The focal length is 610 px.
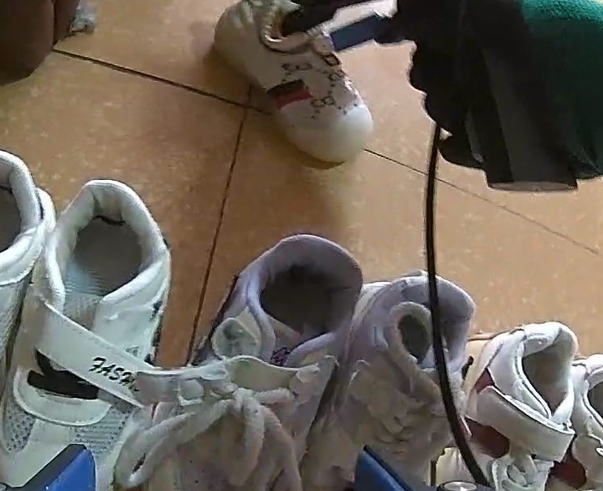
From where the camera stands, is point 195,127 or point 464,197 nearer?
point 195,127

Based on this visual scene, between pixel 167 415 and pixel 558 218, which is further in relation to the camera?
pixel 558 218

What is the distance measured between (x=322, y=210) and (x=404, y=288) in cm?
10.5

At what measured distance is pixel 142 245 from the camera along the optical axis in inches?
10.71

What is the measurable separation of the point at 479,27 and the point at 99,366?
222 mm

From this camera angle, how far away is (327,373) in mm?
277

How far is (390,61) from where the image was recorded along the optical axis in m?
0.48

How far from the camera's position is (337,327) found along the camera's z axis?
11.34 inches

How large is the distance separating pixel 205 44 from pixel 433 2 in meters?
0.19

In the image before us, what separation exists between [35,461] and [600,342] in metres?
0.43

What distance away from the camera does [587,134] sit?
0.22 meters

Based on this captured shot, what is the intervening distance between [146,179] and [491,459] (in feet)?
0.84

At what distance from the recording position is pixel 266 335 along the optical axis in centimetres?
26.2

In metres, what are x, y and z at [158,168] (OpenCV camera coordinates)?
(-0.086, -0.047, 0.362)

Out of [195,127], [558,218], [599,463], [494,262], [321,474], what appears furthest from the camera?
[558,218]

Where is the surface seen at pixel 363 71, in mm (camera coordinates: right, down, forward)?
(50, -137, 466)

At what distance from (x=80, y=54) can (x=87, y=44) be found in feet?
0.04

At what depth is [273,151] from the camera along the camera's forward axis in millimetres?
400

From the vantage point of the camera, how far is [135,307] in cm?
25.7

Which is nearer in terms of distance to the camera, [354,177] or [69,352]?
[69,352]

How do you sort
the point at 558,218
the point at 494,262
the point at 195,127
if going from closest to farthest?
the point at 195,127 < the point at 494,262 < the point at 558,218

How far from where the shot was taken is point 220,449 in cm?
25.2

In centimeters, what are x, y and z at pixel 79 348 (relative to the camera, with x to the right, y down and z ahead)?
(-9.0, 4.1, 23.3)
